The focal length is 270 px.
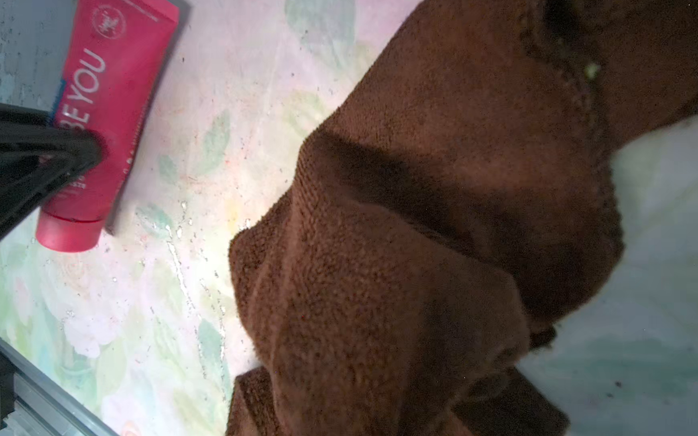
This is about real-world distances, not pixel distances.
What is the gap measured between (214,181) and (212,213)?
0.66 inches

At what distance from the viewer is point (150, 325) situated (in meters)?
0.179

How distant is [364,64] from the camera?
12.0cm

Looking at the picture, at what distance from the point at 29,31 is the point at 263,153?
0.790ft

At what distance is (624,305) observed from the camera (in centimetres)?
9.3

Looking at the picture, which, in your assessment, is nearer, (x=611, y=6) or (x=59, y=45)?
(x=611, y=6)

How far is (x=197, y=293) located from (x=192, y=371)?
0.050 metres

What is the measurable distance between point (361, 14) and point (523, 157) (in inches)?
3.38

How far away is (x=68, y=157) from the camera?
136mm

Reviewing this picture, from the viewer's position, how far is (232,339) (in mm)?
154

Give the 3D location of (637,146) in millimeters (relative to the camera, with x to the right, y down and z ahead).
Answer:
(92, -21, 90)

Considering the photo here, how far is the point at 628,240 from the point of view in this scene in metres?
0.092

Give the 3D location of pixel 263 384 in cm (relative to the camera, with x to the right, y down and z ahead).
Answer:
(-4.6, 8.2, 13.9)

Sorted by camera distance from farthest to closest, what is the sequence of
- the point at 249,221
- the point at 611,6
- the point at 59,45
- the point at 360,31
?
the point at 59,45 → the point at 249,221 → the point at 360,31 → the point at 611,6

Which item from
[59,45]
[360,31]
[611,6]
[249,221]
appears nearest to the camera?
[611,6]

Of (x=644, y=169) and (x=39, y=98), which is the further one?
(x=39, y=98)

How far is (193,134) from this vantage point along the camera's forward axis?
15.6cm

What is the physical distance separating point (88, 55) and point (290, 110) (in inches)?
4.10

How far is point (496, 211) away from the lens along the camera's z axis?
97mm

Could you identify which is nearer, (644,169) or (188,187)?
(644,169)

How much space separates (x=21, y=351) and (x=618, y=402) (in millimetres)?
454

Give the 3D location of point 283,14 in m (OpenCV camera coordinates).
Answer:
(-0.032, -0.091, 0.132)

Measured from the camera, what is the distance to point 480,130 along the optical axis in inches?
3.81
